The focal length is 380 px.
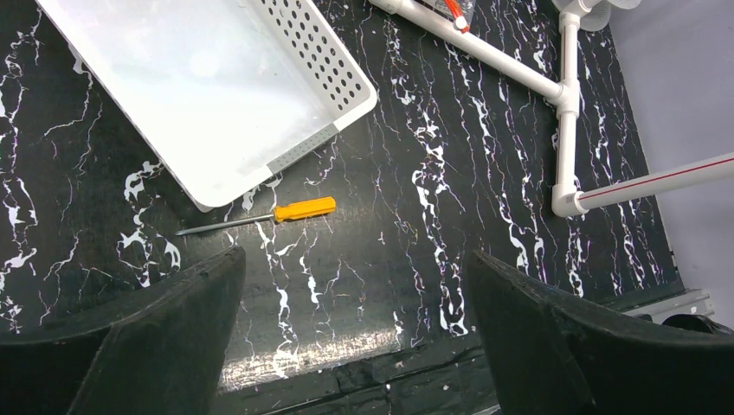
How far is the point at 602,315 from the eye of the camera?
0.083 m

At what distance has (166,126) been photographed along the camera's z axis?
0.370 metres

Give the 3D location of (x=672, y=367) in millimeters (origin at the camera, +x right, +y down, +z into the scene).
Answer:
(44, 22, 52)

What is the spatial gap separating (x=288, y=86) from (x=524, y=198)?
1.230 feet

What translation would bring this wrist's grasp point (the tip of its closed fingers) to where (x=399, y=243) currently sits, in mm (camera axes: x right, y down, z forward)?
(50, 22, 309)

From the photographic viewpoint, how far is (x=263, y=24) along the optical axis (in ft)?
1.430

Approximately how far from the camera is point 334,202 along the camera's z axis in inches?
16.46

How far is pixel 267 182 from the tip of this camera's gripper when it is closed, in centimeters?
28.0

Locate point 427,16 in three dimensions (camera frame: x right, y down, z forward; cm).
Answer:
(9.4, -27.4, 52.3)

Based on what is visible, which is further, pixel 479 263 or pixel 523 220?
pixel 523 220

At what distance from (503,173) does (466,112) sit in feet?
0.345

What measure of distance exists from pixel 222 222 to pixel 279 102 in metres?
0.152

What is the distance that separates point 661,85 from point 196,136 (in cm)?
86.4

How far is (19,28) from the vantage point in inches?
13.44

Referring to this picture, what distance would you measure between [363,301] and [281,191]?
0.503 feet

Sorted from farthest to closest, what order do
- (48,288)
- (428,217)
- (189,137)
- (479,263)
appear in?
(428,217)
(189,137)
(48,288)
(479,263)

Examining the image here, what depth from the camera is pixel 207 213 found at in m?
0.376

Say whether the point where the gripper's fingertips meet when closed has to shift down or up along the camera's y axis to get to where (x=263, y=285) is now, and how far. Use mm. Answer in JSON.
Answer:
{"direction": "down", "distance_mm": 59}

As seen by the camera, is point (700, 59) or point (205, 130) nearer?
point (205, 130)

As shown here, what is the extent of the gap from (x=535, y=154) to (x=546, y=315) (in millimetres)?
568

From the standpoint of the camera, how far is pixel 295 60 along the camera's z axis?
0.439m

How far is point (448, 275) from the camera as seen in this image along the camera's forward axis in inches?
18.84

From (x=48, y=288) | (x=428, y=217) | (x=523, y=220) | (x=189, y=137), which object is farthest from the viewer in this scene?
(x=523, y=220)

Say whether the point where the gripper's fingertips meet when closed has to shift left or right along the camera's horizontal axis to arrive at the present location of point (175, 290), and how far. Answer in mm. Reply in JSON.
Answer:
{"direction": "left", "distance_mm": 46}

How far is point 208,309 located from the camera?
114 millimetres

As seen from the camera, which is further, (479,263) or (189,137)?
(189,137)

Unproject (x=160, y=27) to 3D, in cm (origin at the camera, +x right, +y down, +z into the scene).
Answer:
(-20.8, -19.2, 38.6)
